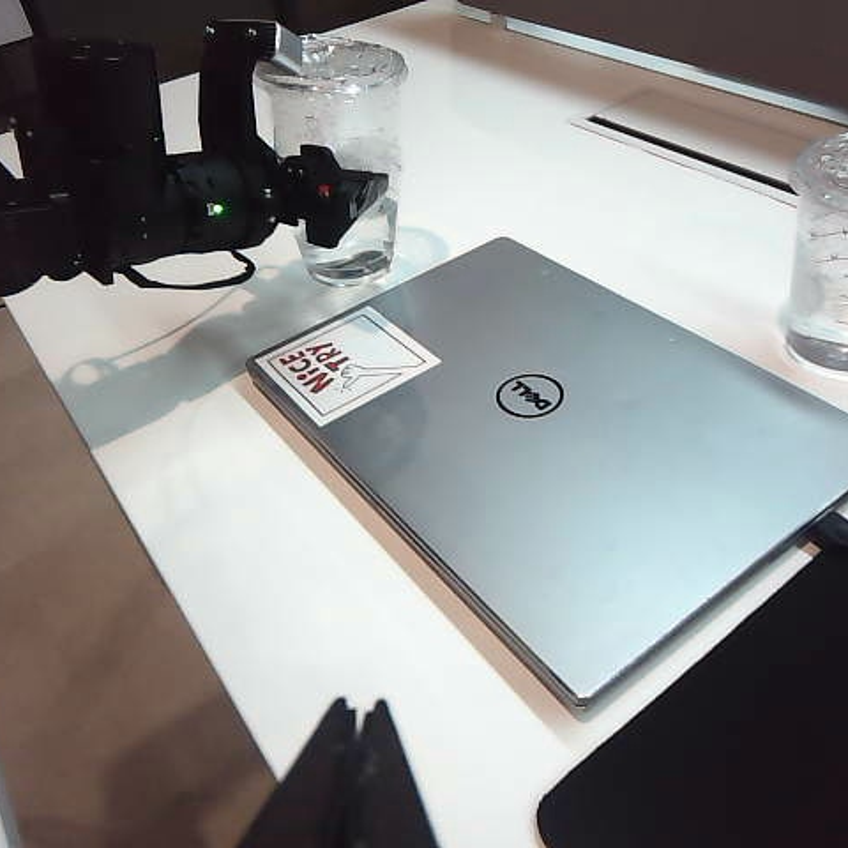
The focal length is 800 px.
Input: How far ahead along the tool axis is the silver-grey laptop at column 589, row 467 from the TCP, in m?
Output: 0.297 m
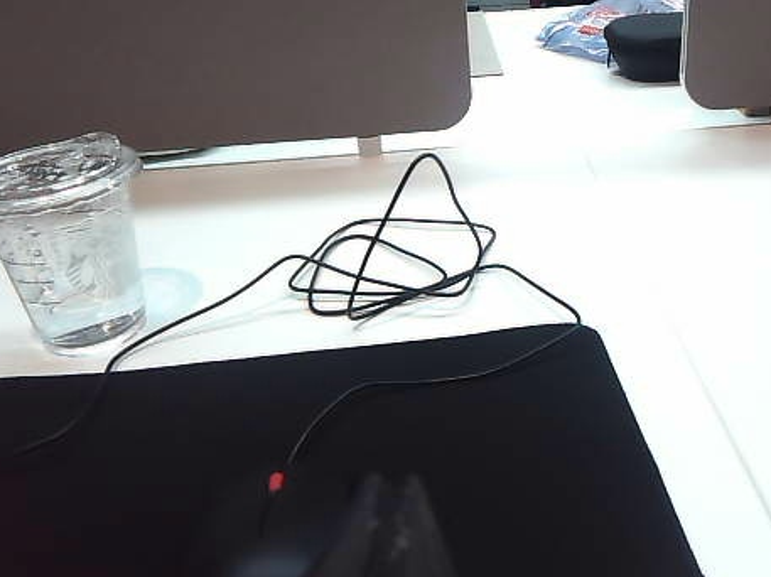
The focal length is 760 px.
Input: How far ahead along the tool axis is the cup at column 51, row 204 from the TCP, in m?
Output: 0.287 m
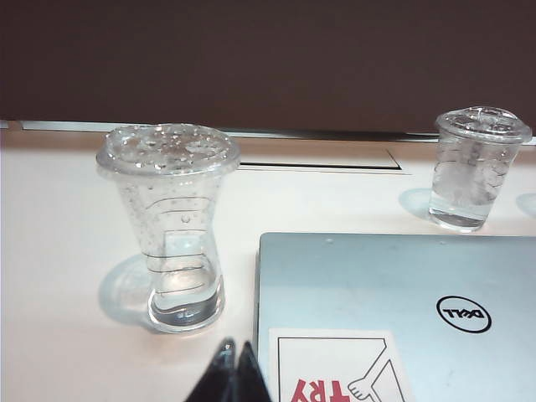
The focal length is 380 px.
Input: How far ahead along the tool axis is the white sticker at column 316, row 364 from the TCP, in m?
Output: 0.110 m
